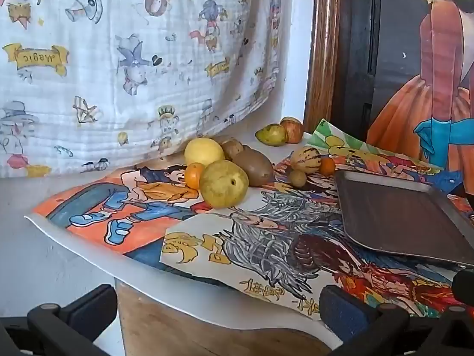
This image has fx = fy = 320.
How do the girl @ (435, 120) and the dark metal tray @ (390, 215) compare, which is closer to the camera?
=> dark metal tray
Tell me if the yellow fruit @ (223, 184) would slide into a 40 millimetres opening without touching the sides. True or false?
=> False.
